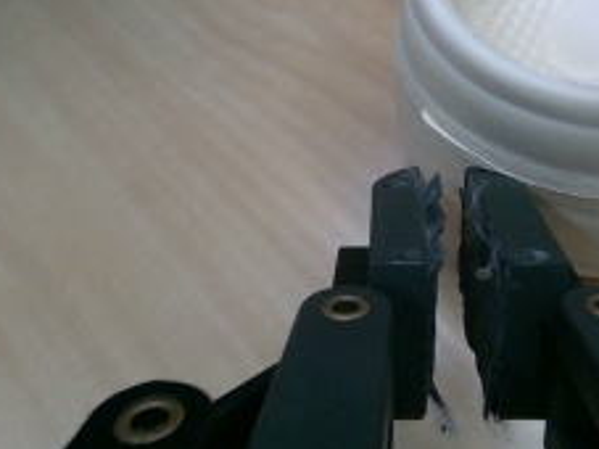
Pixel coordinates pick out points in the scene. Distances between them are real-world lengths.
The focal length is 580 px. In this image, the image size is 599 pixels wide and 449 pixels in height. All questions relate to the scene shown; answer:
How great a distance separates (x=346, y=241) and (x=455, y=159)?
0.182 feet

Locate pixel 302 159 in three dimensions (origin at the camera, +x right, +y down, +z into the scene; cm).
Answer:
(0.1, -1.8, 16.5)

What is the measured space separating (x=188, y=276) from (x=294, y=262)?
0.091 ft

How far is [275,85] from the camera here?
17.9 centimetres

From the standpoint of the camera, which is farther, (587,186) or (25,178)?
(25,178)

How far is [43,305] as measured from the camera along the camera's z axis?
0.163 metres

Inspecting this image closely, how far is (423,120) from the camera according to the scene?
0.100 m

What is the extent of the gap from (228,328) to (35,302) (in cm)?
5.4

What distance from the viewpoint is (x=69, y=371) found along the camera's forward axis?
15.3 cm

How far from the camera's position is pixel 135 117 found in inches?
7.29

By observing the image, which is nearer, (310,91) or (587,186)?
(587,186)

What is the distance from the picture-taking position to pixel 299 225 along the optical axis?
0.155m

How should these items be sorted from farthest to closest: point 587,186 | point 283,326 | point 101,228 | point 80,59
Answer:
1. point 80,59
2. point 101,228
3. point 283,326
4. point 587,186

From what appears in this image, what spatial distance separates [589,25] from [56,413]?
151 mm

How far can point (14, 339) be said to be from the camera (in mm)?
161

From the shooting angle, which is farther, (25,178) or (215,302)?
(25,178)

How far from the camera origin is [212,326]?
0.489ft

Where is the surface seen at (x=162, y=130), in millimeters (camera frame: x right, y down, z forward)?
(-40, -29, 180)

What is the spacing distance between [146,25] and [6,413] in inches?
4.91

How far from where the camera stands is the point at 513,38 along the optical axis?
11.2cm

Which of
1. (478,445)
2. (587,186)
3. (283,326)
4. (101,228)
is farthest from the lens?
(101,228)

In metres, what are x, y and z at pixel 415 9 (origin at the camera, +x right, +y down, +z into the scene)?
(0.020, -0.036, 0.093)

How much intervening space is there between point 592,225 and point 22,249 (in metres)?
0.149
